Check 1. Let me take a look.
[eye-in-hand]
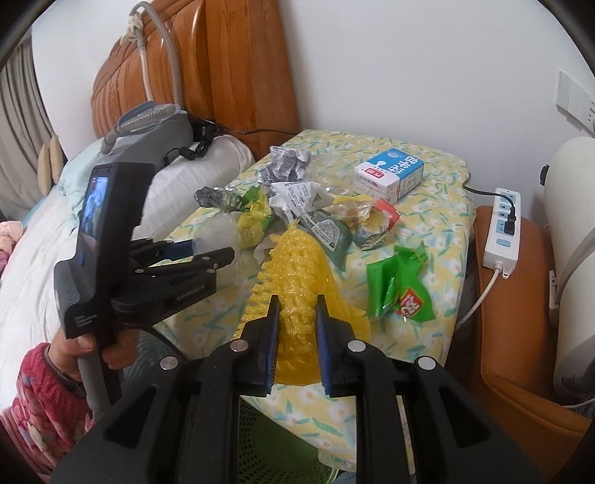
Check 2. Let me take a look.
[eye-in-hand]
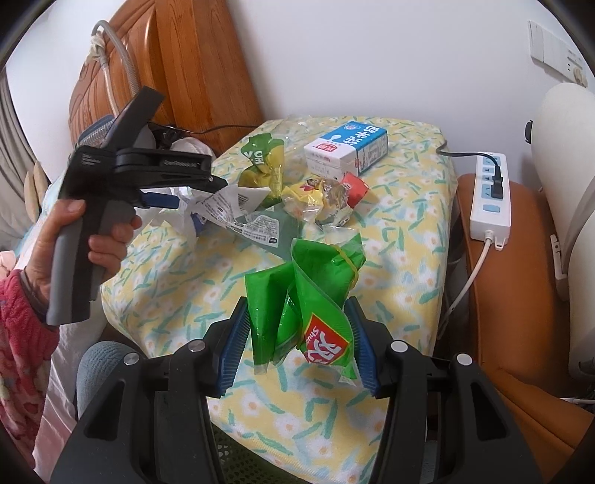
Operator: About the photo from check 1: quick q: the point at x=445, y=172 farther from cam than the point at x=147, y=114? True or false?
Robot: True.
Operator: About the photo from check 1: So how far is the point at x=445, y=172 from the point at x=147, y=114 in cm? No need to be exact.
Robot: 52 cm.
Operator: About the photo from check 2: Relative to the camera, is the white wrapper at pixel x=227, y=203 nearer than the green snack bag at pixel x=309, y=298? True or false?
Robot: False.
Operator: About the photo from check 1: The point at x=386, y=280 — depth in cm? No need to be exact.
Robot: 19 cm.
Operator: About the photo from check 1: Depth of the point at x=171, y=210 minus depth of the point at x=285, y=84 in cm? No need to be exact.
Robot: -10 cm.
